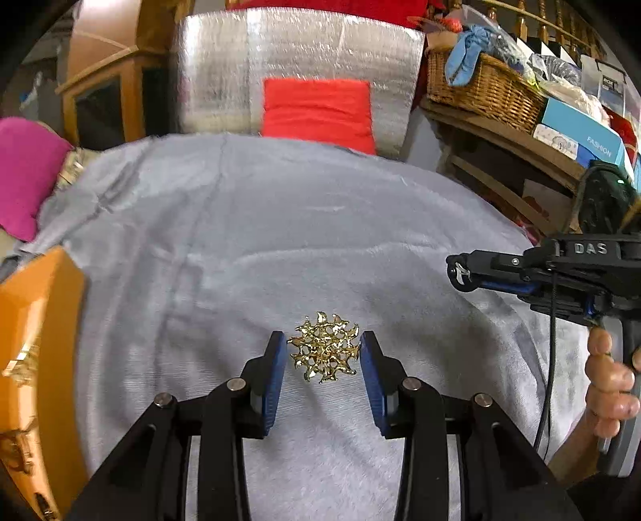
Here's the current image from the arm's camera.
Of the spot at (324, 263) and the spot at (396, 304), the one with the larger depth is the spot at (324, 263).
In this image, the depth of the spot at (192, 261) is roughly 283 millimeters.
The spot at (469, 296) lies at roughly 274 millimeters from the camera.
distance from the spot at (470, 250) to the spot at (324, 263) is roughly 261 millimeters
The real-world distance between the spot at (396, 304) and the spot at (192, 261) is approximately 252 millimeters.
Straight-line distance, the spot at (469, 296) to the spot at (279, 77): 948 millimeters.
